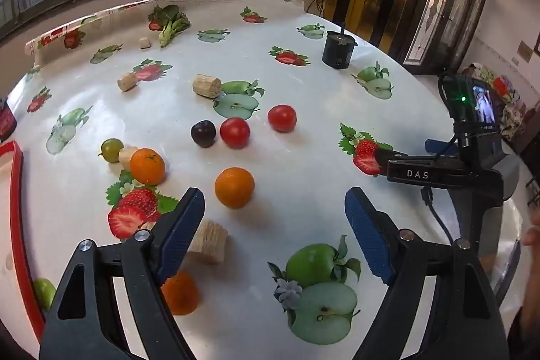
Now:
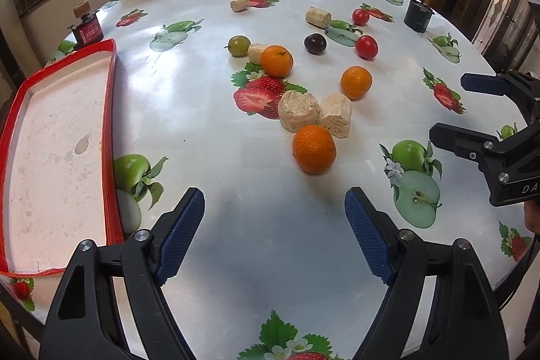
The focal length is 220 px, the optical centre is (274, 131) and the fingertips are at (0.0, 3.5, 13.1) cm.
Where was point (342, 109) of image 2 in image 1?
[204, 243]
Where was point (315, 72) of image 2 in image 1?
[197, 170]
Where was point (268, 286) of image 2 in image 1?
out of view
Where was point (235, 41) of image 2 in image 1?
[106, 147]
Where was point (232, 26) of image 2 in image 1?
[114, 116]
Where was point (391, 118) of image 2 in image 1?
[288, 219]
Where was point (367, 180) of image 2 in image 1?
[250, 312]
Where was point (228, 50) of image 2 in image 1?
[102, 156]
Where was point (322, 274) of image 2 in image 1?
out of view
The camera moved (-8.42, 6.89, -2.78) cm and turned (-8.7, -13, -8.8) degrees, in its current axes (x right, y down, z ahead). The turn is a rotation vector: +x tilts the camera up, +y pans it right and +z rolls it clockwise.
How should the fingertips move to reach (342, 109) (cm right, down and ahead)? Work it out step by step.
In image 1: (204, 243)
Lens distortion: too large to triangulate
Depth by eye ≈ 18.0 cm
Right of the camera ≈ 5.8 cm
Down from the camera ≈ -1.9 cm
From the fingertips = (right, down, depth) - fingertips = (5.8, -1.9, 18.0) - (0.0, 3.5, 13.1) = (5.8, -5.4, 4.9) cm
If I closed now, would that point be between the fingertips? no
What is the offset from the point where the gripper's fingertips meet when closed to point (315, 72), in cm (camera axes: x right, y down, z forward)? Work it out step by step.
In image 1: (197, 170)
Lens distortion: too large to triangulate
Depth by eye ≈ 24.9 cm
Right of the camera ≈ 4.8 cm
Down from the camera ≈ -7.0 cm
From the fingertips = (right, down, depth) - fingertips = (4.8, -7.0, 24.9) - (0.0, 3.5, 13.1) = (4.8, -10.5, 11.8) cm
If I closed now, would that point be between the fingertips? no
